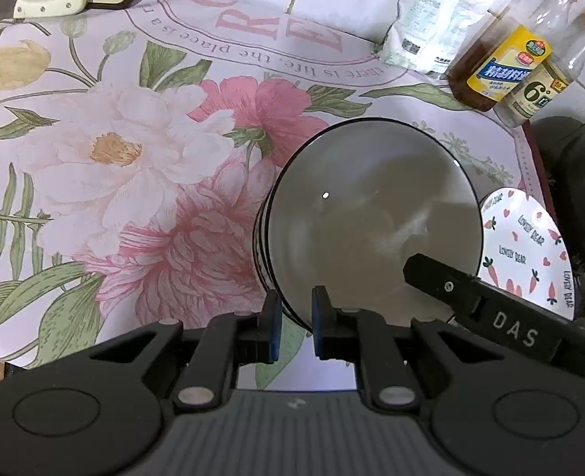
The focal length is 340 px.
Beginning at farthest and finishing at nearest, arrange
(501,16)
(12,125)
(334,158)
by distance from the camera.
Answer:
(501,16) > (12,125) > (334,158)

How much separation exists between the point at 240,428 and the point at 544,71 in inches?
21.78

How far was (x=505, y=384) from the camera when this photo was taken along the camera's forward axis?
59 mm

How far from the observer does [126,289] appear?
23.7 centimetres

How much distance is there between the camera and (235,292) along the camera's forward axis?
0.856ft

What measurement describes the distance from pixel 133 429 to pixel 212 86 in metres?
0.326

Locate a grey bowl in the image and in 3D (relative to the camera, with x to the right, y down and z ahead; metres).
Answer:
(373,208), at (0.045, -0.016, 0.189)

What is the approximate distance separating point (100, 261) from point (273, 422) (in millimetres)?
231

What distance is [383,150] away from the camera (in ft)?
0.573

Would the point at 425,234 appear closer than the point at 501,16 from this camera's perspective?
Yes

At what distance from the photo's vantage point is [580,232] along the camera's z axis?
410 mm

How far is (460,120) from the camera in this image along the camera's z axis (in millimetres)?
418

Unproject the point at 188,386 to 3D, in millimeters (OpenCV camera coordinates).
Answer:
(-22, 31, 65)

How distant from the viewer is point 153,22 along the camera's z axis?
318mm

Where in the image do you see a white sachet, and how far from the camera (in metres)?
[428,25], 0.339 metres

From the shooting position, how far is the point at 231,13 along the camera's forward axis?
1.164ft

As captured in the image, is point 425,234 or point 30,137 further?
point 30,137

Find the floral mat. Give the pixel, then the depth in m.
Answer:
[106, 153], 0.262 m

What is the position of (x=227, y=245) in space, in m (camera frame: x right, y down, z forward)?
(-0.052, 0.006, 0.271)

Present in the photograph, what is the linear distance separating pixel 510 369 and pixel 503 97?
534mm
